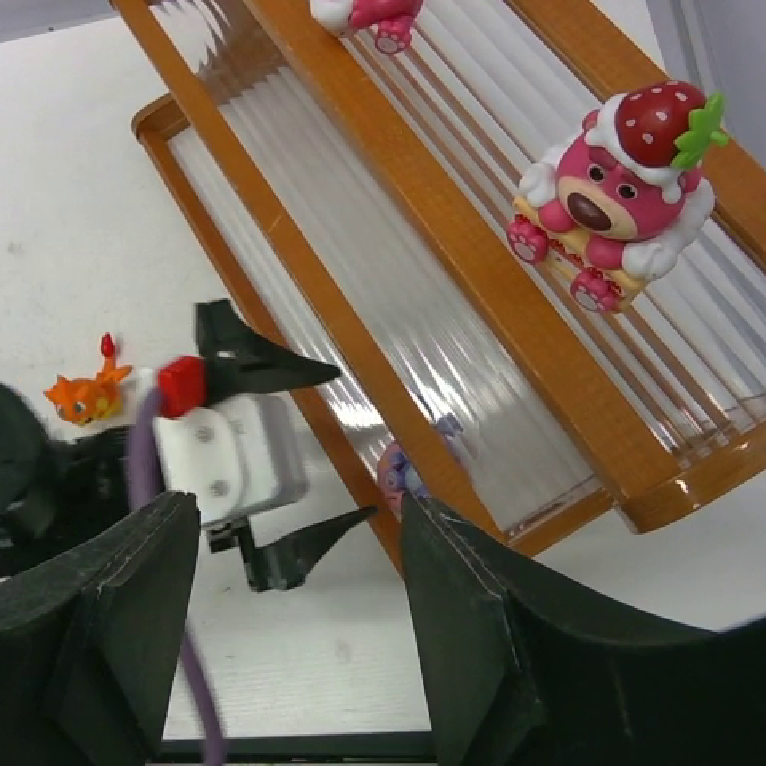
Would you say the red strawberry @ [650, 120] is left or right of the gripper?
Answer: right
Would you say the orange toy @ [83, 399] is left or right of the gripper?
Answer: left
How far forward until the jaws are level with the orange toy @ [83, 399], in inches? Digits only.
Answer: 9.2
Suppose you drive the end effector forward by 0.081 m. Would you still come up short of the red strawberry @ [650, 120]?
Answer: no
